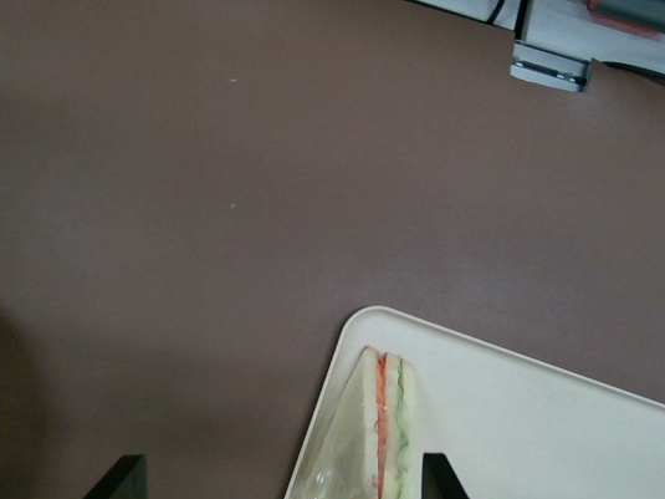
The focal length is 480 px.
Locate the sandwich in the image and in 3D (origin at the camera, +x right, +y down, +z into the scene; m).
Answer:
(374, 441), at (0.035, 0.157, 0.388)

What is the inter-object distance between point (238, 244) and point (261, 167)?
2.98 inches

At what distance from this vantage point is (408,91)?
0.48m

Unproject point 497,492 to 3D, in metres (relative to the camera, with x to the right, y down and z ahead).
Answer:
(0.147, 0.216, 0.414)

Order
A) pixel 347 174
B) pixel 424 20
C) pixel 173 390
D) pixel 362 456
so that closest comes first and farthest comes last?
1. pixel 362 456
2. pixel 173 390
3. pixel 347 174
4. pixel 424 20

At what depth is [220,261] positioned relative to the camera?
1.435 feet

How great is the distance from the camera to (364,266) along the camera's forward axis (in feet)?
1.46

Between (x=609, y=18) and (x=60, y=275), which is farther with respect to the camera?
(x=609, y=18)

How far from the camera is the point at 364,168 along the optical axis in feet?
1.51

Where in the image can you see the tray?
[572,458]

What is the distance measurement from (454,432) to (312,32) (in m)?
0.40

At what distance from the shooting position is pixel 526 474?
418 millimetres

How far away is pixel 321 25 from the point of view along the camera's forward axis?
0.48 m

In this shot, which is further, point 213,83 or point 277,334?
point 213,83

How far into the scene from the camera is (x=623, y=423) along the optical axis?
0.43m

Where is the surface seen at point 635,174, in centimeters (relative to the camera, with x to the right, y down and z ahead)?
(30.5, -7.5, 47.2)

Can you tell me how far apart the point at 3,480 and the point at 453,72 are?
1.765ft

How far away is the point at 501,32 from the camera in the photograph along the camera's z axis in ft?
1.61

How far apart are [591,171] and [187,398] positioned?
43.8cm

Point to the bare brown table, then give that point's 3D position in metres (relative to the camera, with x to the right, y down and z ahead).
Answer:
[199, 184], at (-0.121, -0.059, 0.448)
